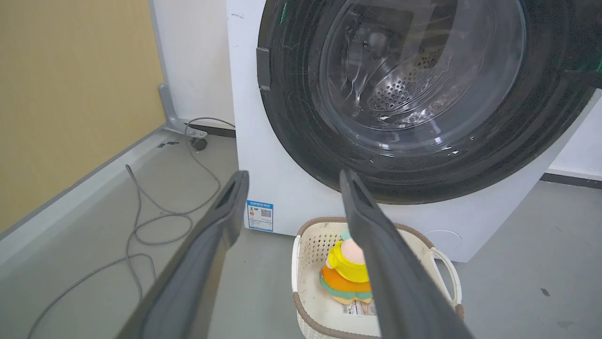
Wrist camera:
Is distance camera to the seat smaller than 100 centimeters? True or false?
The camera can't see the seat from here.
